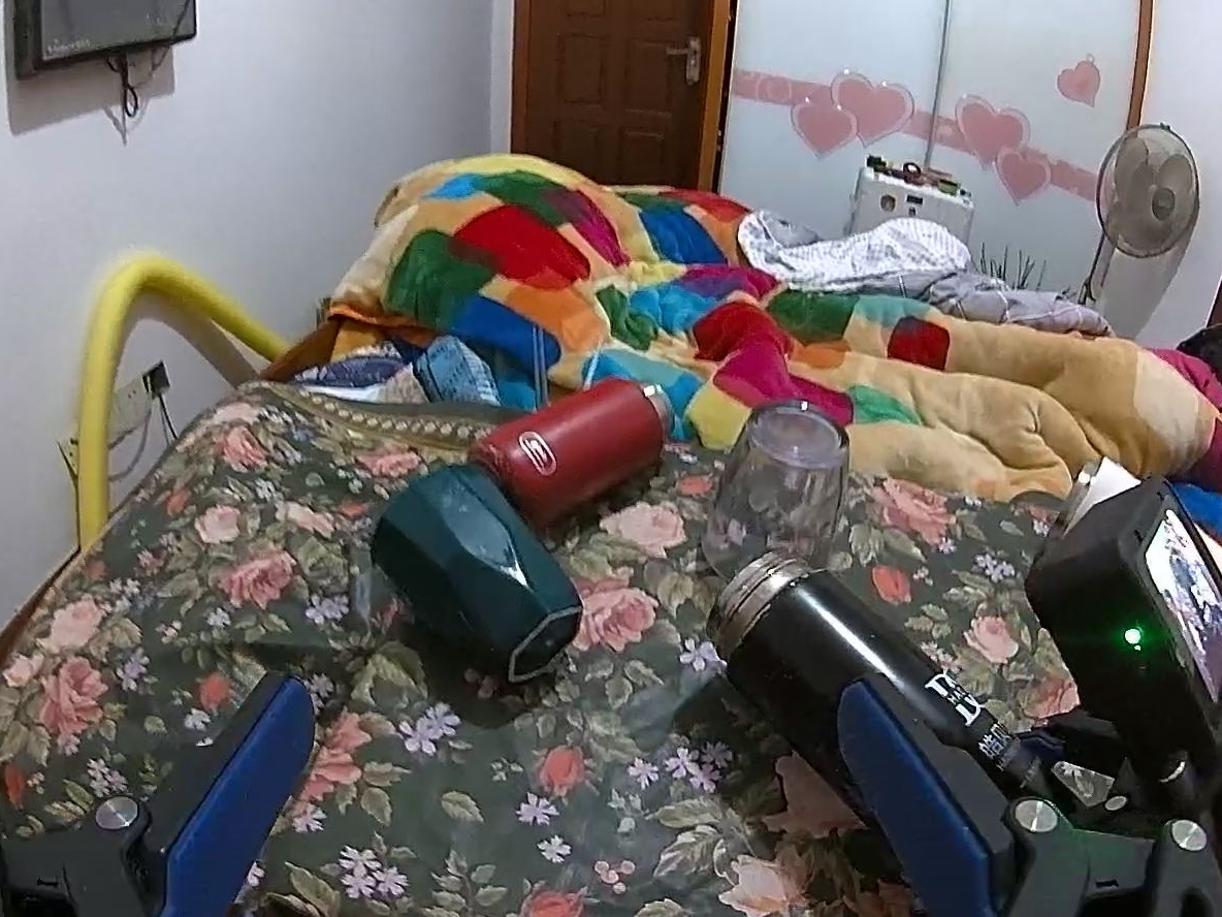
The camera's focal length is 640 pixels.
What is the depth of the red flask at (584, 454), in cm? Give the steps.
Actual size ≈ 5.8 cm
Edges: (554, 402), (606, 491)
Apparent size = sqrt((606 - 554)^2 + (491 - 402)^2) = 103 px
Depth = focal length * actual size / apparent size = 640 * 5.8 / 103 = 36.0 cm
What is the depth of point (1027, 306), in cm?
70.4
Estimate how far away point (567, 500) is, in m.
0.347
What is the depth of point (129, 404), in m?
1.074
